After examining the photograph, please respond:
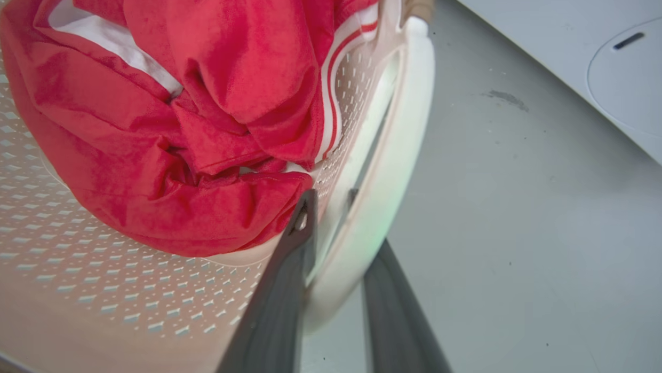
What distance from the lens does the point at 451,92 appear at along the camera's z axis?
277 millimetres

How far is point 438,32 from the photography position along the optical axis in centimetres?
27.9

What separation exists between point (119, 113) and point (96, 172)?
4.9 centimetres

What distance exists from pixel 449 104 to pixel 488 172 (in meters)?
0.08

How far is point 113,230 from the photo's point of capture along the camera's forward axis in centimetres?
19.8

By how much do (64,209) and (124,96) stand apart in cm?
9.5

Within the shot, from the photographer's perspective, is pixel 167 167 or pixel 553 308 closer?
pixel 167 167

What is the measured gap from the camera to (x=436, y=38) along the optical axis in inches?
10.98

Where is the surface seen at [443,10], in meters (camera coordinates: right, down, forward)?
(0.121, -0.190, 0.278)

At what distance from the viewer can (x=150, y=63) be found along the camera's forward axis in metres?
0.20

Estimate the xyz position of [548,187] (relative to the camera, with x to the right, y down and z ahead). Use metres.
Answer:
(0.223, 0.001, 0.268)

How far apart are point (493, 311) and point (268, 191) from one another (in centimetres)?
24.2

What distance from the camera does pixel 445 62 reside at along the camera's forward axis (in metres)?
0.28

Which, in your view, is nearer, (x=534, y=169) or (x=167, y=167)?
(x=167, y=167)

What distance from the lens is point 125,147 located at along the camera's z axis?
0.637 ft

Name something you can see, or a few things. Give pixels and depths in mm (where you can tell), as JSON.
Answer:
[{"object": "handle band", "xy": [398, 152]}, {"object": "white washing machine", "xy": [601, 55], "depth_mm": 203}]

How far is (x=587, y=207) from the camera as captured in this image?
26.6 centimetres
